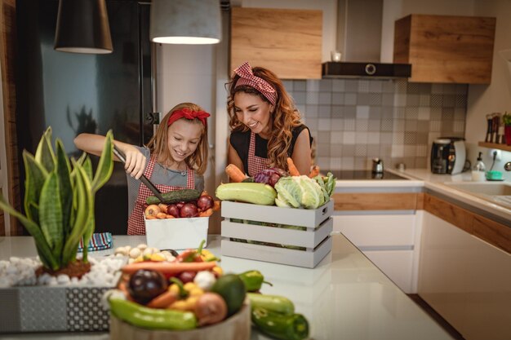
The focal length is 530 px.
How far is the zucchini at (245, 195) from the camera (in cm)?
165.8
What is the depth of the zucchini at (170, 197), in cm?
173.3
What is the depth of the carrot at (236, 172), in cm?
177.7
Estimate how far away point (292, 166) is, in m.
1.820
